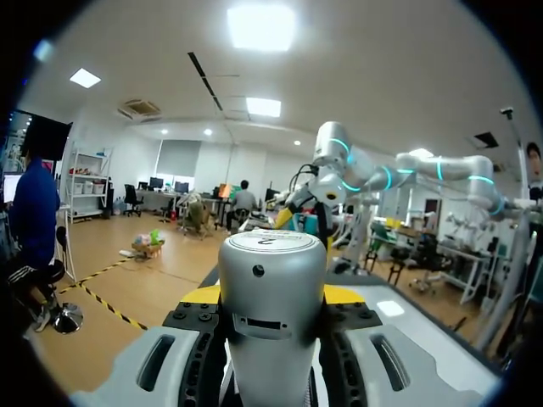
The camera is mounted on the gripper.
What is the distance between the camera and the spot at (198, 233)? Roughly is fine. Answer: 145 inches.
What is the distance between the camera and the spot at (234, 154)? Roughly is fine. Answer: 187 inches.
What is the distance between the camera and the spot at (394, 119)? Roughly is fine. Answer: 88 inches.
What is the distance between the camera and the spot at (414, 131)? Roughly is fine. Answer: 90 inches.
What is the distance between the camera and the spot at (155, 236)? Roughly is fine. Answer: 82 inches.
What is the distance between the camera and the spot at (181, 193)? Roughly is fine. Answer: 178 inches.
